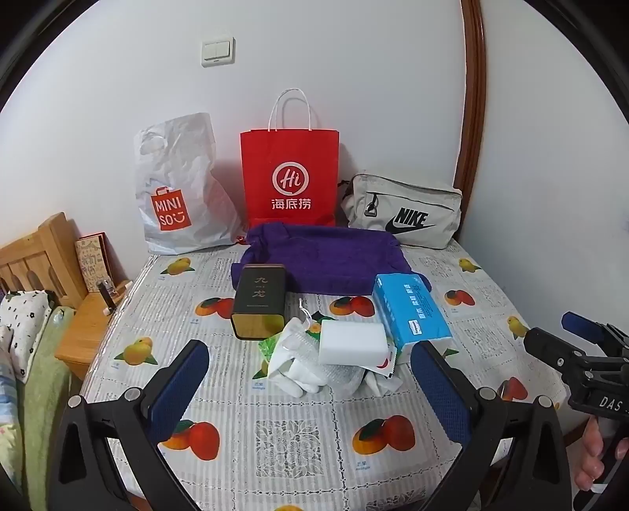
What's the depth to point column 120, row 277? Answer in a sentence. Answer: It's about 730 mm away.
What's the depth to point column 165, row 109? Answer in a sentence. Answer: It's about 462 mm away.
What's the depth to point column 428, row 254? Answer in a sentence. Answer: It's about 598 mm away.
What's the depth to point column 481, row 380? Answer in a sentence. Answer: It's about 291 mm away.
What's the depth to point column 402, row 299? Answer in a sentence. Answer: It's about 368 mm away.
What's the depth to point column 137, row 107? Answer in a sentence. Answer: It's about 431 mm away.
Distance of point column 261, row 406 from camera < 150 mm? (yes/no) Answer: No
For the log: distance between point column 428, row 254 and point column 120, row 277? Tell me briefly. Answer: Looks like 1071 mm.
